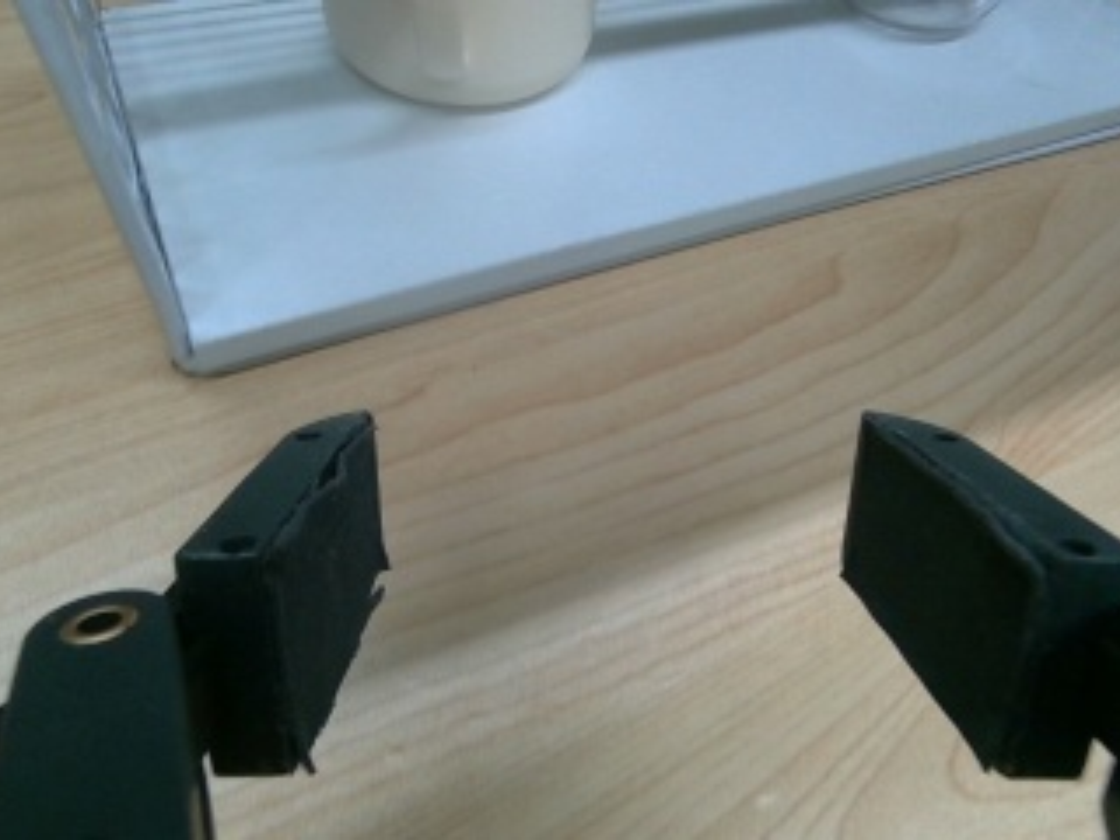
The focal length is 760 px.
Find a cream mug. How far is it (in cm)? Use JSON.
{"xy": [467, 47], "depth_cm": 21.2}
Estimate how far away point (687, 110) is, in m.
0.244
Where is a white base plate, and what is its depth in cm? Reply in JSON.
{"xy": [638, 166], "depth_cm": 22.5}
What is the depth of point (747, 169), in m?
0.229
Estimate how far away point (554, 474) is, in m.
0.180
